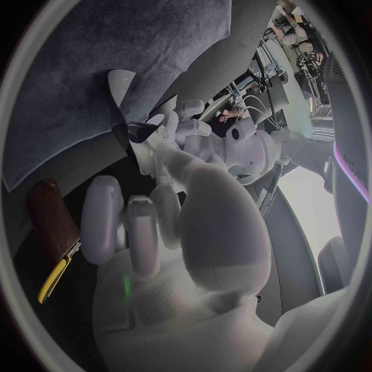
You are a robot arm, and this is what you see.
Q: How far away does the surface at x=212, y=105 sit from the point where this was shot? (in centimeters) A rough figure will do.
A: approx. 119 centimeters
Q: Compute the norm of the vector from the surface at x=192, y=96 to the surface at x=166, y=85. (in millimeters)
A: approx. 195 millimeters
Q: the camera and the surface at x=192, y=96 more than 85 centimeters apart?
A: no
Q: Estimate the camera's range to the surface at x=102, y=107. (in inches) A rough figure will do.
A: approx. 4 inches
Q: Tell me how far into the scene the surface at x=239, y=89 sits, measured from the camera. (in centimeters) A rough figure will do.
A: approx. 87 centimeters
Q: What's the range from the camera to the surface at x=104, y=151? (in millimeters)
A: approx. 213 millimeters
